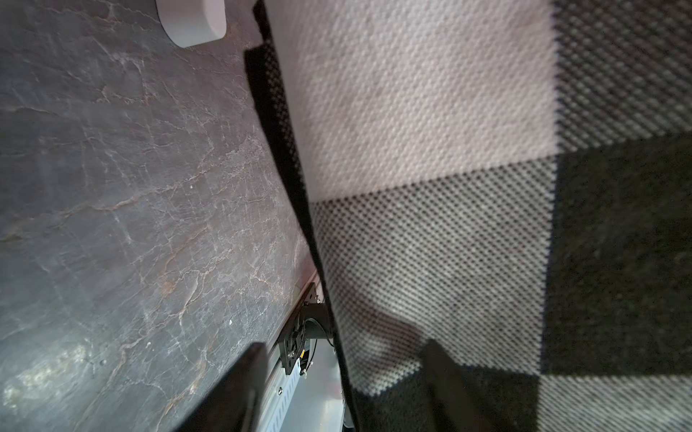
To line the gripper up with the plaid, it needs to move 0.041 metres to the right.
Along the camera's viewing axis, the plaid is 0.065 metres out.
